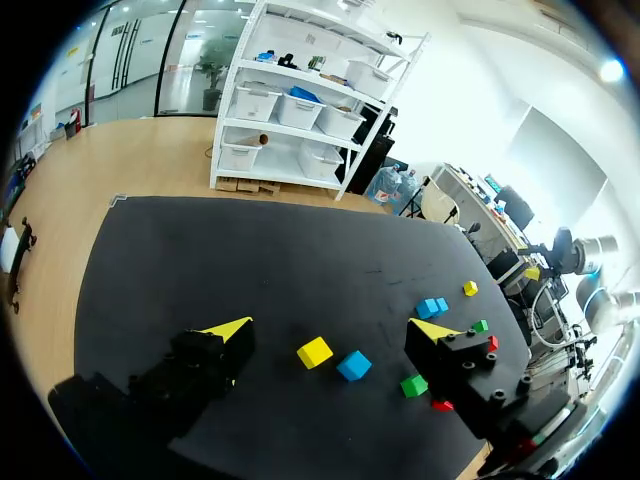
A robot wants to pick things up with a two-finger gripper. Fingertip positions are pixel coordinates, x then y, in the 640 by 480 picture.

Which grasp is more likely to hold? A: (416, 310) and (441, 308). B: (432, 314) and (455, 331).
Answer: A

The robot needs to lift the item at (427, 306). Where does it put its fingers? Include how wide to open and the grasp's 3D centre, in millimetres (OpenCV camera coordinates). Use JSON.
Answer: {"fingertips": [[415, 300], [441, 319]], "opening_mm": 84, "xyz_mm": [209, 139, 393]}

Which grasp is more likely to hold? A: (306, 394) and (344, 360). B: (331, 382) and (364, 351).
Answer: B

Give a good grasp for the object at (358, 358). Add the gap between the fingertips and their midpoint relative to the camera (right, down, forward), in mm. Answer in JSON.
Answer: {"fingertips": [[336, 354], [362, 380]], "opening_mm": 55, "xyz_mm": [28, 171, 256]}

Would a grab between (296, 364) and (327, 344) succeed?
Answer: Yes

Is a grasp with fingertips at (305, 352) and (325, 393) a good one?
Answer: No

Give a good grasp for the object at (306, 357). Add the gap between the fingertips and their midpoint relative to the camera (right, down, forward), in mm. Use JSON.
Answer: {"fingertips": [[293, 370], [329, 339]], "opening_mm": 70, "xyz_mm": [-23, 145, 250]}

